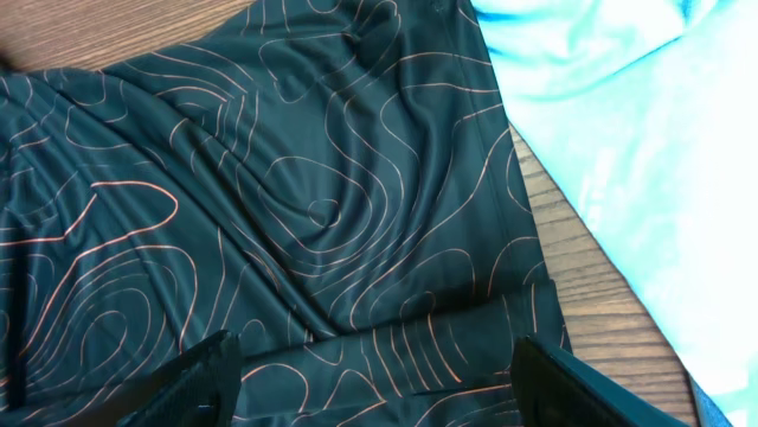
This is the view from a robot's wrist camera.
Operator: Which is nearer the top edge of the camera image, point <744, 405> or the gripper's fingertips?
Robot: The gripper's fingertips are nearer the top of the camera image than point <744, 405>.
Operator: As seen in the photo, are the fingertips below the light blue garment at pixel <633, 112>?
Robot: Yes.
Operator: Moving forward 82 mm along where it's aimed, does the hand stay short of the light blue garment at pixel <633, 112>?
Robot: Yes
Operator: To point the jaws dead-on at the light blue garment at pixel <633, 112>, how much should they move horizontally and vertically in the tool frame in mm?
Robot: Move the gripper 138 mm to the right and 35 mm up.
